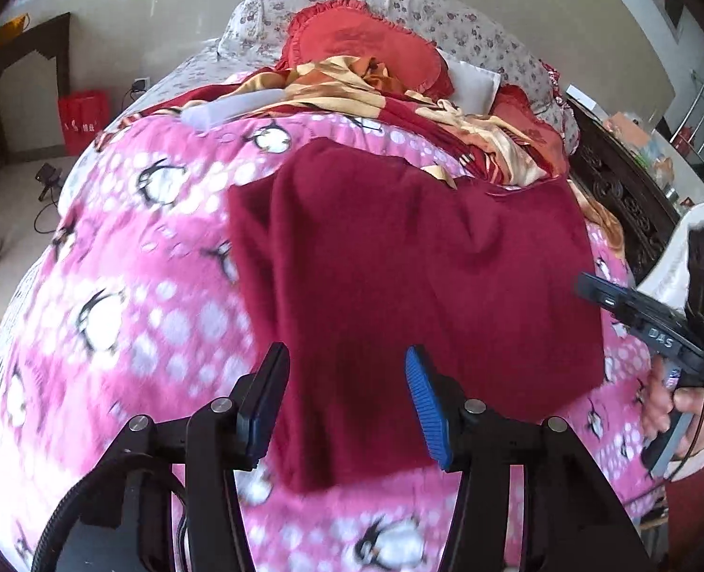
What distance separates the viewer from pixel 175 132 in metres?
0.220

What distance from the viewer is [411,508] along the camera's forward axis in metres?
0.155

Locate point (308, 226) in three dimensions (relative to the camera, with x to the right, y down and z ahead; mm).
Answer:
(-28, -39, 188)

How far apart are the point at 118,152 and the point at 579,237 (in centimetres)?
50.5

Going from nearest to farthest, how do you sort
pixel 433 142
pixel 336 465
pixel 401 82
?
pixel 336 465, pixel 433 142, pixel 401 82

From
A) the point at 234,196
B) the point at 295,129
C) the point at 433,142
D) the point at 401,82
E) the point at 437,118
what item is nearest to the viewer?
the point at 234,196

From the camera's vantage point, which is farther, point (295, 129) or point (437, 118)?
point (437, 118)

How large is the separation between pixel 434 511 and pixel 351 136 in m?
0.346

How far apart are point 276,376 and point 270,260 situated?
0.097 m

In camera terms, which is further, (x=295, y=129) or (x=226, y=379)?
(x=295, y=129)

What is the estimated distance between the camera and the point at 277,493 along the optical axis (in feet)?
0.451

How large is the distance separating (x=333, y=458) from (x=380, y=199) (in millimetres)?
175

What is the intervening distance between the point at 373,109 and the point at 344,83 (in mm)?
143

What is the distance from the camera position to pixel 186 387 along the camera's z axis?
0.472 feet

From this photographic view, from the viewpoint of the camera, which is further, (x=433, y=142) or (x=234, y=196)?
(x=433, y=142)

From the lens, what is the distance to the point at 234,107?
26.6 cm

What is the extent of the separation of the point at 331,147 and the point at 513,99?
3.023 feet

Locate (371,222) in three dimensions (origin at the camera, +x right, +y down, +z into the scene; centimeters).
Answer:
(1.4, -4.5, 20.3)

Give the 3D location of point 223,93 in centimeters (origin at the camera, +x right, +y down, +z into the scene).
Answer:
(-17.8, -26.9, 31.3)

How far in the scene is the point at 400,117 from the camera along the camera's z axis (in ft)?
1.041

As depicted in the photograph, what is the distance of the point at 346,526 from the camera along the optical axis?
0.452ft

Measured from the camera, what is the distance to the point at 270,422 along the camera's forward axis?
0.270 ft

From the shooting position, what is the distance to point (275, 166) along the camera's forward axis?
237 mm
